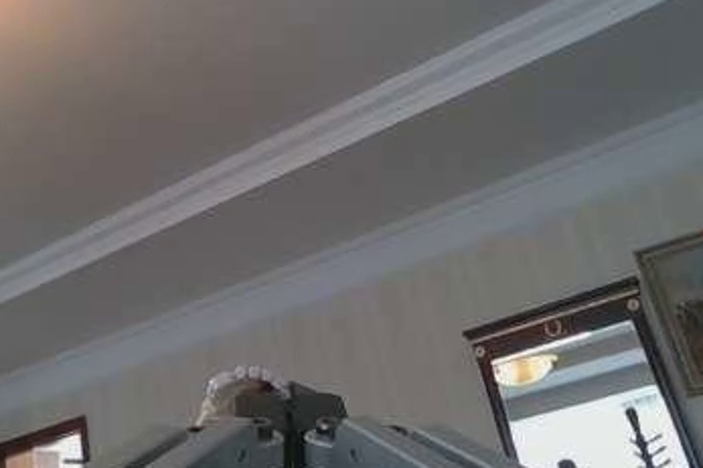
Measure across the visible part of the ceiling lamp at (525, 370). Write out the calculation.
Physical span ≈ 24.9 cm
Opposite edges: (494, 376), (554, 366)
Span in pixels = √((554 - 494)² + (376 - 366)²) = 61 px
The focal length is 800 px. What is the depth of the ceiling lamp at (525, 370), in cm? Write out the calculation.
Depth = focal length × physical span / span in pixels = 800 × 24.9 / 61 = 326.6 cm
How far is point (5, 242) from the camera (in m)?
3.63
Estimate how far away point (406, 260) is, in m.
3.84
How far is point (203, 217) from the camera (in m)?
3.40
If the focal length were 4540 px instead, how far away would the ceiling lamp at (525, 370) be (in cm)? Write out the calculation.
Depth = focal length × physical span / span in pixels = 4540 × 24.9 / 61 = 1853.2 cm
